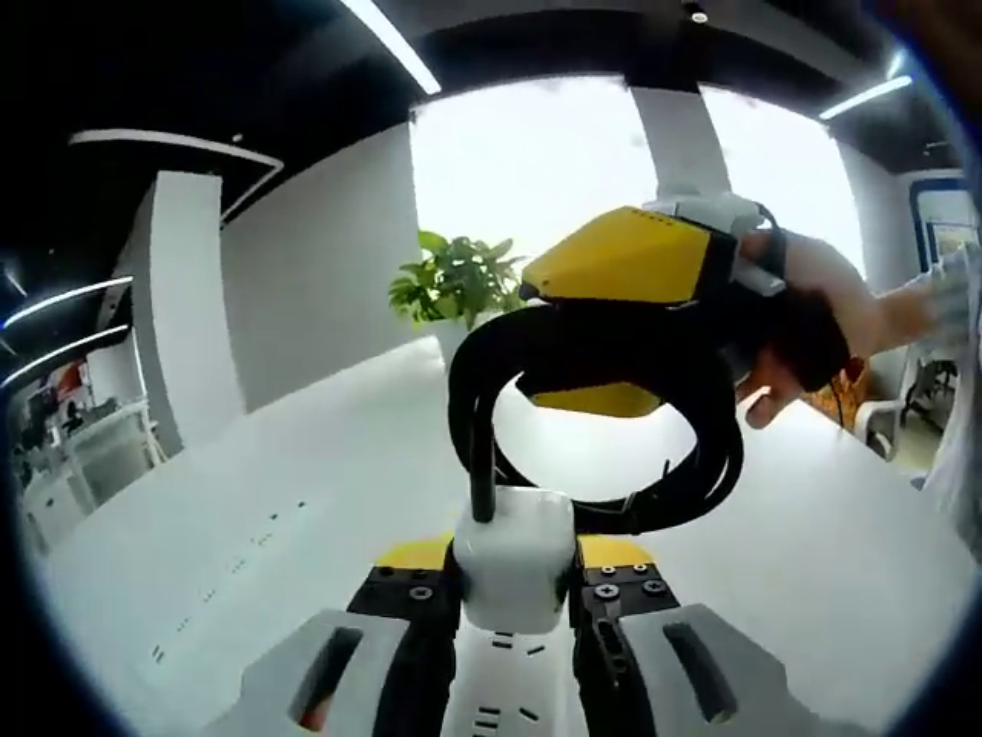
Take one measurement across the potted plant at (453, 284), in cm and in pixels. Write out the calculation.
Real size ≈ 29.4 cm
Opposite edges: (415, 321), (493, 246)
Apparent size = √((493 − 415)² + (321 − 246)²) = 108 px
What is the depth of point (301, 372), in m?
2.757
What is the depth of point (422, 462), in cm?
34.2
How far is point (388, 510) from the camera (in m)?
0.260
